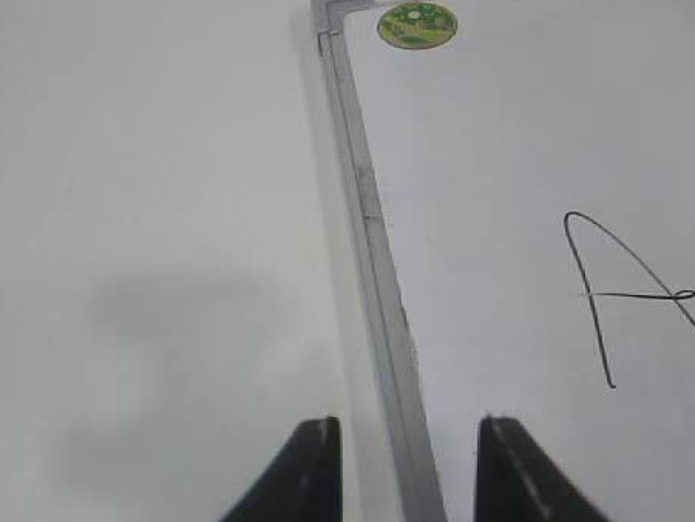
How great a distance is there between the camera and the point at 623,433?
0.333m

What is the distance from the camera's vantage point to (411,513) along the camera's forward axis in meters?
0.318

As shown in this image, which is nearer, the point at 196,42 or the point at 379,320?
the point at 379,320

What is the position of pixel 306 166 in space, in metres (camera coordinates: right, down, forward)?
(-0.024, -0.057, 0.461)

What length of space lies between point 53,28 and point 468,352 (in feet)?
1.322

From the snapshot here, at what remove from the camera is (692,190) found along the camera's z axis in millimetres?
422

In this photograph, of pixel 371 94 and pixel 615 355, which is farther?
pixel 371 94

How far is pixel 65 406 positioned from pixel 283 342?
105 millimetres

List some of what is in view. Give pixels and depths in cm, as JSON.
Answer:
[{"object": "green round magnet", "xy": [417, 23], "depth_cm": 54.5}]

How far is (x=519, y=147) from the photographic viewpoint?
1.493 ft

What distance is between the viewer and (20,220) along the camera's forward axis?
0.450 meters

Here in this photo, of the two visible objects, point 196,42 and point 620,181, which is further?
point 196,42

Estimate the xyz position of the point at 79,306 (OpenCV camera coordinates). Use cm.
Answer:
(-13.9, 2.4, 40.6)

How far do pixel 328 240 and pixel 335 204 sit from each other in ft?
0.090

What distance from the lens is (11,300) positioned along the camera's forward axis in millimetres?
413

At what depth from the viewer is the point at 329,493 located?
0.338 feet

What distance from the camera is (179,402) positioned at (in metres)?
0.365

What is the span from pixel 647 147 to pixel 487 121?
97 mm
